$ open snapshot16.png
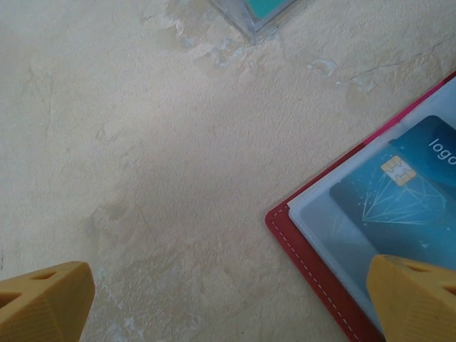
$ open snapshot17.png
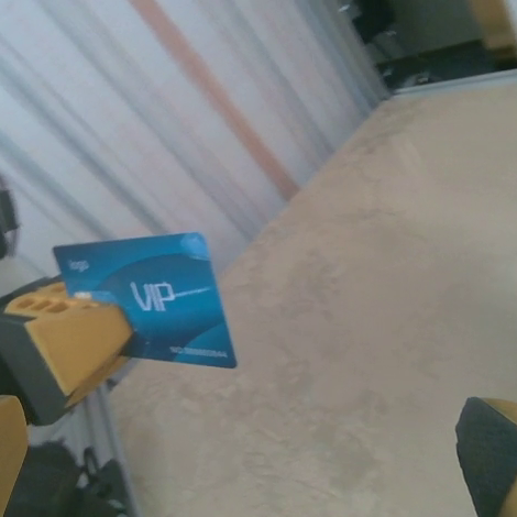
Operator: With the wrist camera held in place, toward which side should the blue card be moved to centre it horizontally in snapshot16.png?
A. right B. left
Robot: B. left
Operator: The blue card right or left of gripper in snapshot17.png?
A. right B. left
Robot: B. left
